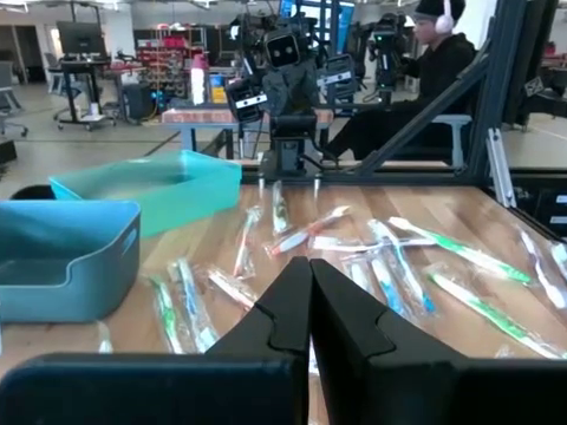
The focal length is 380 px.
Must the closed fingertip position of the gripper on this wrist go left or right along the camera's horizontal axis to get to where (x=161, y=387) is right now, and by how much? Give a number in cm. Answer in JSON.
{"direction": "left", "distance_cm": 1.8}

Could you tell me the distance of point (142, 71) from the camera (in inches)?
186.30

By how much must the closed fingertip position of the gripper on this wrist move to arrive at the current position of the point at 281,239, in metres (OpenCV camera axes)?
(-0.010, 0.018, 0.433)

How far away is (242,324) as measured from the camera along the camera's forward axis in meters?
0.068

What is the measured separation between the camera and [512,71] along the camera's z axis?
0.677 m

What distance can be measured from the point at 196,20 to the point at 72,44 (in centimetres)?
154.0

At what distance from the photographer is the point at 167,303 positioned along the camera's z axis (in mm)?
387

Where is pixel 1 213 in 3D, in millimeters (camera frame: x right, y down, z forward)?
(-341, 1, 449)

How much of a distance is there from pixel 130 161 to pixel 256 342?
2.374ft

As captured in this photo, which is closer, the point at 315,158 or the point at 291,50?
the point at 291,50

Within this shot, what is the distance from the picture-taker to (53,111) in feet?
16.614

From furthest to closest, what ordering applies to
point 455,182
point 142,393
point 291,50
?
point 455,182
point 291,50
point 142,393

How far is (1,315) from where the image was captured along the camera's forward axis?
35.4 cm

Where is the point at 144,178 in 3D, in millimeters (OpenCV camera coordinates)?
(-268, -65, 730)

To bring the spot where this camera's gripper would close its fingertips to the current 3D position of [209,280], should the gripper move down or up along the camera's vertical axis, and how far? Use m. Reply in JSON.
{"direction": "down", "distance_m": 0.059}

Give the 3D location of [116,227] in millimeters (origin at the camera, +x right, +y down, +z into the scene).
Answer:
(-205, 18, 461)

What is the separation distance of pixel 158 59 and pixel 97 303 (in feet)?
16.083

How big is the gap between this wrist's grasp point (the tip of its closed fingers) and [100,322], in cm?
33.1

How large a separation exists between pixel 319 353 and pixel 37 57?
237.15 inches

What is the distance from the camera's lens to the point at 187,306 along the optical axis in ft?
1.279

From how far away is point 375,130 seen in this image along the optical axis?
5.844ft

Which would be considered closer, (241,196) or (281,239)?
(281,239)

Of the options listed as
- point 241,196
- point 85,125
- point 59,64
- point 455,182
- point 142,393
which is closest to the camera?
point 142,393

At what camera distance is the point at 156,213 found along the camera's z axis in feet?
1.812

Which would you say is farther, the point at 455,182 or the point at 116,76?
the point at 116,76

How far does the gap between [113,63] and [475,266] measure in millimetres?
5184

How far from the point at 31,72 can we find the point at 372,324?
19.840 feet
